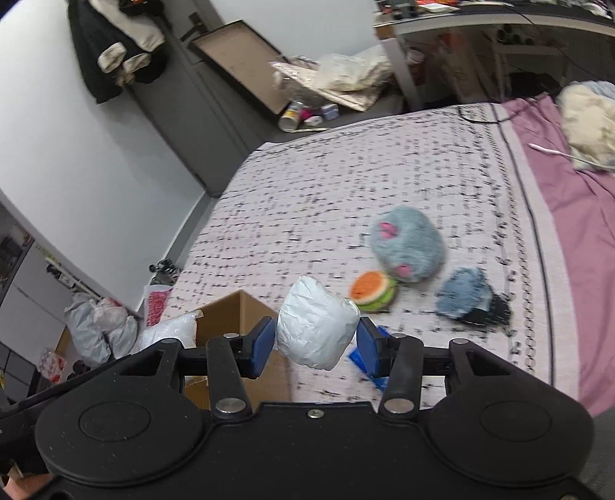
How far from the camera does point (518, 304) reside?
0.879ft

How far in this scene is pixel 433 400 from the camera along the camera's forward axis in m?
0.249

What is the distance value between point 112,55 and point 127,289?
45.40 inches

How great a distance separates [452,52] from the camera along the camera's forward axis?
658 millimetres

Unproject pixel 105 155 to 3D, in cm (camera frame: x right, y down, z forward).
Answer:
(-108.7, -50.9, 113.4)

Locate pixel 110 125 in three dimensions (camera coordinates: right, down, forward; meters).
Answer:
(-1.093, -0.689, 1.134)

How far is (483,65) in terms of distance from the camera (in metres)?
0.654

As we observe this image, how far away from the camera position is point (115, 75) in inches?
35.70

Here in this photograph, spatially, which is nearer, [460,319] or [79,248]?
[460,319]

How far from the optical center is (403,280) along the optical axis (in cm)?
31.5

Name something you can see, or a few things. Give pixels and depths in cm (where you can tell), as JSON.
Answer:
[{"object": "small blue knitted toy", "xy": [463, 294], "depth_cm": 27.5}, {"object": "bubble-wrap bag", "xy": [173, 333]}, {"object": "blue packet", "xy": [359, 364]}, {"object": "purple sheet", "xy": [569, 239]}]

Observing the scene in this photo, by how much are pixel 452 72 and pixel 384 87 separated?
0.785 feet

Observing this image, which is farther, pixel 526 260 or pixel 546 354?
pixel 526 260

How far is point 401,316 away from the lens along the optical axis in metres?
0.321

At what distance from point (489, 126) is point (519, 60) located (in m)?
0.590

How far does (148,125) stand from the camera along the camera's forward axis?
4.453ft

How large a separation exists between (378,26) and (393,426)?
0.674 meters

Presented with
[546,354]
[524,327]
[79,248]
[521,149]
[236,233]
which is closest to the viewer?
[546,354]
